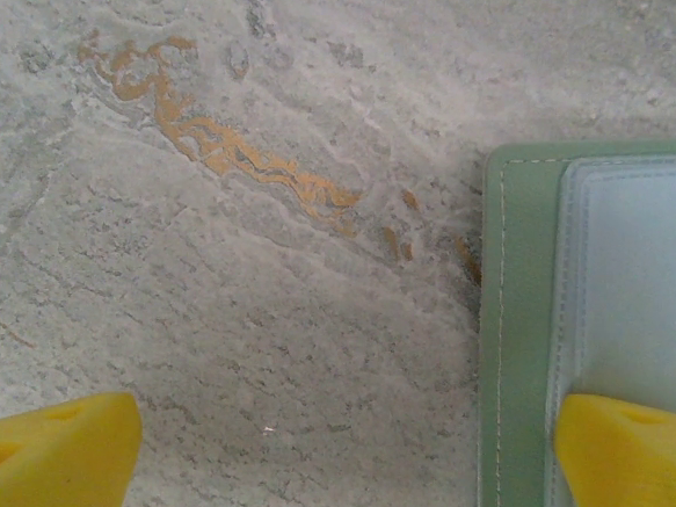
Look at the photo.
### the surface at (219, 446) further than 230 mm from cam
Answer yes or no.
No.

### How far are the green card holder near (522, 318) and the marble table near (256, 318) from each other?
About 56 mm.

### Find the distance between the green card holder near (522, 318) and the camera.
Approximately 88 mm.

### Guess how far the marble table near (256, 318) is from the lens.
I'd say 102 mm.

### How far away does the surface at (249, 157) sit from the point where this was shot?
That's 99 mm.

### distance from camera to the surface at (382, 268)?
Around 97 mm.

### Not the pixel distance, the real one: how far is the surface at (389, 139) from the surface at (219, 446)?
Just about 79 mm.

### Estimate how far from the lens the surface at (420, 113) is.
Roughly 93 mm from the viewpoint.

